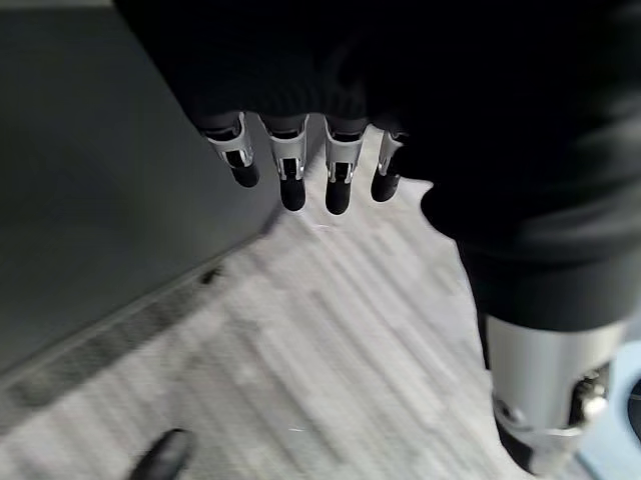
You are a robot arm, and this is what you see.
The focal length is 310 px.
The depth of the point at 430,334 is 38.1 inches.
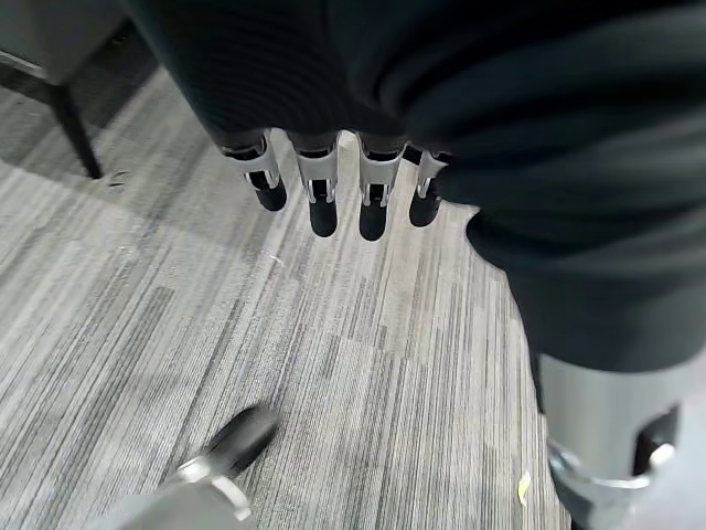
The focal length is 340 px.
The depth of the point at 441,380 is 30.3 inches.
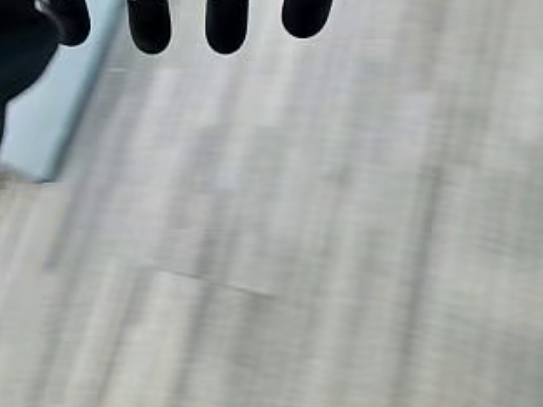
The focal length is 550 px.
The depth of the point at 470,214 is 29.0 inches.
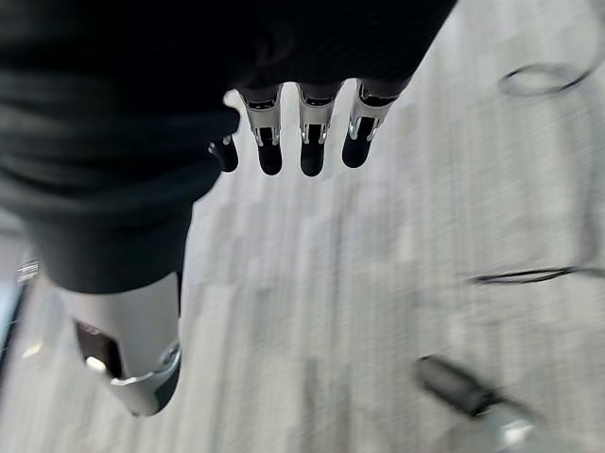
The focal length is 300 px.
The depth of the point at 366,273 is 28.0 inches.
